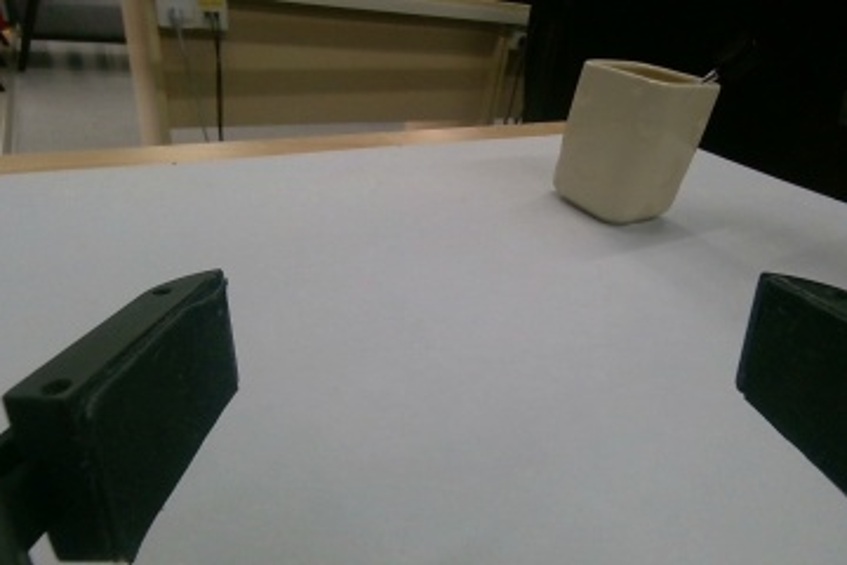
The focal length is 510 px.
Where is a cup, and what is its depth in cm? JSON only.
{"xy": [634, 142], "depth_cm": 35.8}
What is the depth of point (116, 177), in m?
0.344
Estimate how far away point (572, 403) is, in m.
0.224
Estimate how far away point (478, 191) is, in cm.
41.4
